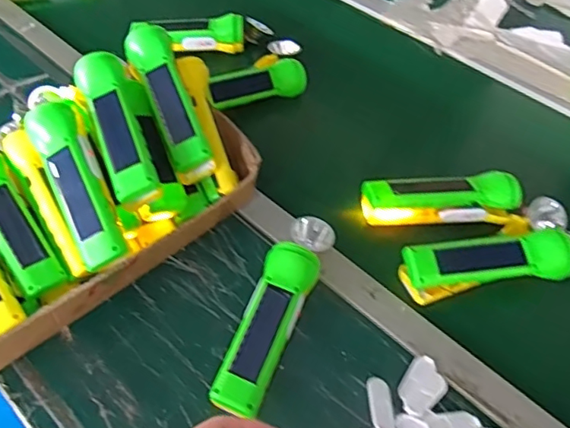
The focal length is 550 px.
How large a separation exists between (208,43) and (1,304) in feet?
1.581

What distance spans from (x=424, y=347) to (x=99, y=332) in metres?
0.313

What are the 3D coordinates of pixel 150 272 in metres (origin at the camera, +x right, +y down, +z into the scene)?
(-0.144, 0.062, 0.568)

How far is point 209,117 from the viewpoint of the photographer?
59.9 centimetres

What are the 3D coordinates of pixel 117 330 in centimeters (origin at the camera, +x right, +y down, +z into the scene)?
(-16.7, 11.5, 53.1)

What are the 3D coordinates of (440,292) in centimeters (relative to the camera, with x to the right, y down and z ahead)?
(15.3, 7.8, 58.7)

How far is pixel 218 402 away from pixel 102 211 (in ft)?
0.642

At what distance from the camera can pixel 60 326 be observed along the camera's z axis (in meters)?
0.509

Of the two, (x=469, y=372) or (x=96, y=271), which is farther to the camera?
(x=469, y=372)

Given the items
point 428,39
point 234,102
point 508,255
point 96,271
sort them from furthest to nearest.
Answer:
point 428,39
point 234,102
point 508,255
point 96,271

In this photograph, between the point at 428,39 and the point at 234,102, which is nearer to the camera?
the point at 234,102

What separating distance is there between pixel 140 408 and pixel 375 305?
25.0cm

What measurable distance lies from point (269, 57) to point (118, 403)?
0.498 metres

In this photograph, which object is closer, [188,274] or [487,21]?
[188,274]

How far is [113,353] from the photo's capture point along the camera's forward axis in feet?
1.700

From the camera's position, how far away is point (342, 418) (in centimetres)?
50.3

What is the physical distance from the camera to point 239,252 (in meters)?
0.596

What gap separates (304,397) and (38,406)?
0.239 metres

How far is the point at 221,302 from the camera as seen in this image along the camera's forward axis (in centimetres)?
55.8

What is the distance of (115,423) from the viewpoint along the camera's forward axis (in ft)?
1.575

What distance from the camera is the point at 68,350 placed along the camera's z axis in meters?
0.511

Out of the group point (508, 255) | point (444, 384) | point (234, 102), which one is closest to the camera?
point (444, 384)

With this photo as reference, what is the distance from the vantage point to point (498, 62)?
84.4cm
